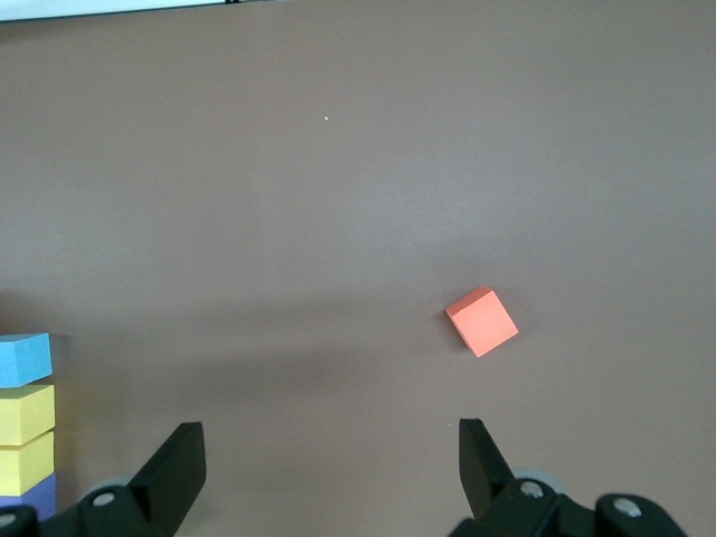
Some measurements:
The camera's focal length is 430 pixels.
Report the depth value at the spot at (298,65). Report lengths in centimeters.
=> Approximately 57.7 centimeters.
How much is the distance from the spot at (222,62) to the spot at (347,290) in centimeters?
=> Approximately 35.1 centimeters.
How far would I have to move to get from the spot at (247,462) to the spot at (517,28) in a straight line in centimeters?
=> Approximately 69.6 centimeters.
Could you estimate how far the spot at (222,62) is from the camera in centimeters?
=> Approximately 57.9 centimeters.
Distance from the spot at (408,414) to the spot at (335,519) in centimeters?
=> Approximately 18.5 centimeters.
Estimate how far from the lens the spot at (247,462) is. Report lengths in centimeters.
=> Approximately 60.7 centimeters.
what is distance of the spot at (335,519) to the camera
Report lengths in centimeters.
=> Approximately 60.9 centimeters.
